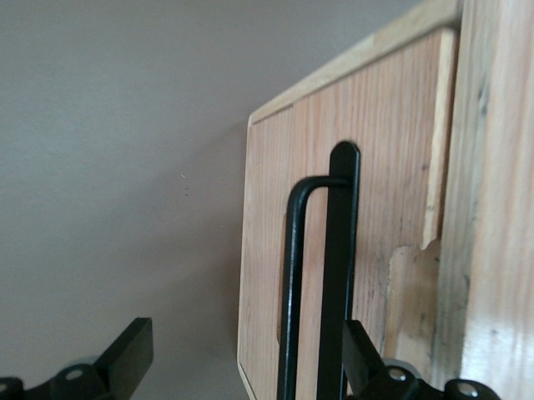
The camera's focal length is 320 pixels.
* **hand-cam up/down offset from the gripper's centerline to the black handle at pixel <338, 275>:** up by 1.2 cm
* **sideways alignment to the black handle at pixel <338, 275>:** right by 4.9 cm
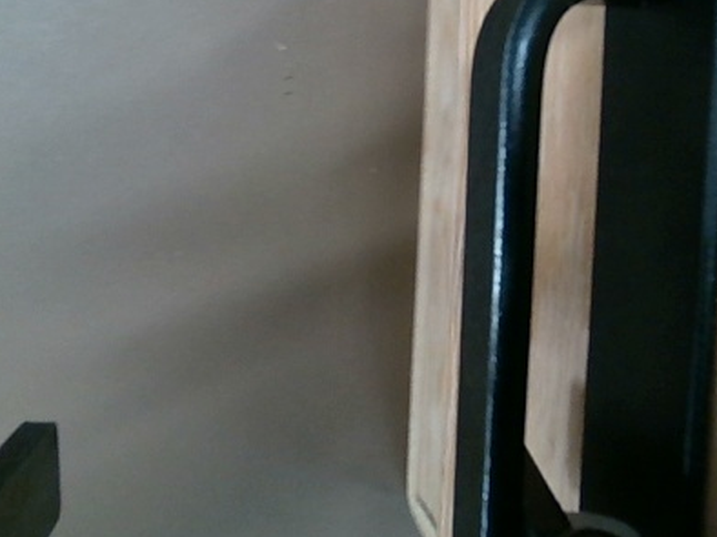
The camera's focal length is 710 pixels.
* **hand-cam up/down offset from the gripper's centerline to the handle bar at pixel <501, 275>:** up by 4.6 cm
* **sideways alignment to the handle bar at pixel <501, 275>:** right by 4.0 cm
